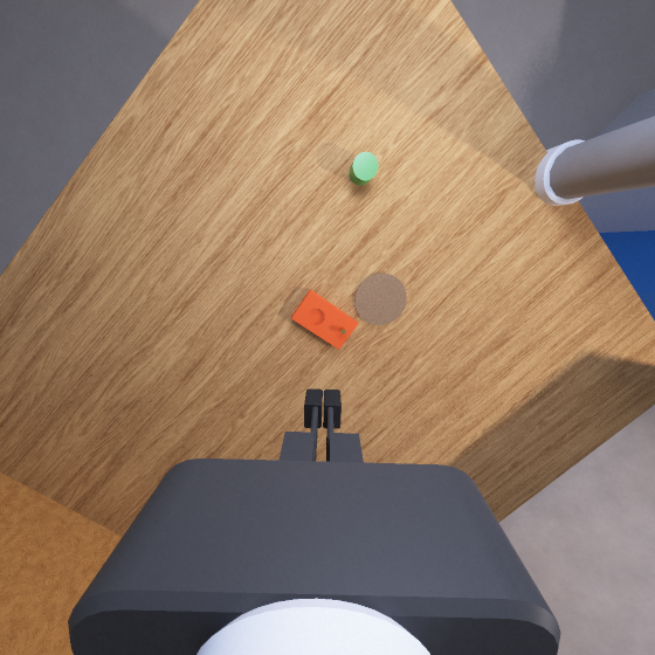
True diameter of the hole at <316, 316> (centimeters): 2.8
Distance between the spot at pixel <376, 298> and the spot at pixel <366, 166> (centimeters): 19.9
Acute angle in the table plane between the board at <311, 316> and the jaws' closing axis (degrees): 34
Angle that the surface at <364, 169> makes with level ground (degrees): 0
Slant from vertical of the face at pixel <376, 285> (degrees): 90
